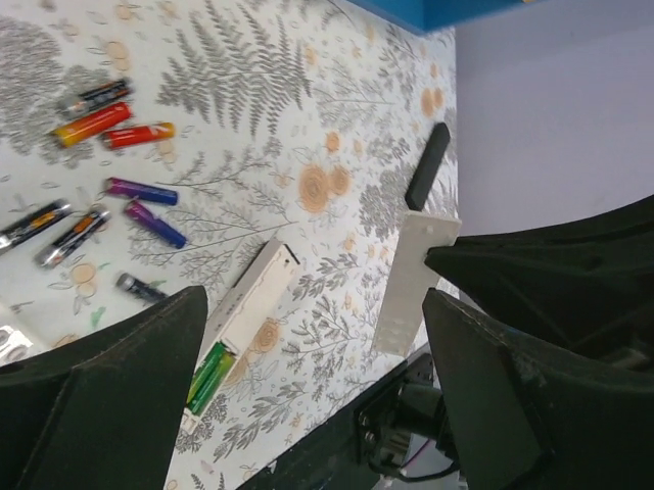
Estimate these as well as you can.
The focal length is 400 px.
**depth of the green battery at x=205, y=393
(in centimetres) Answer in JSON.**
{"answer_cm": 26.6}

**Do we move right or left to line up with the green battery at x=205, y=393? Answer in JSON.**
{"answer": "left"}

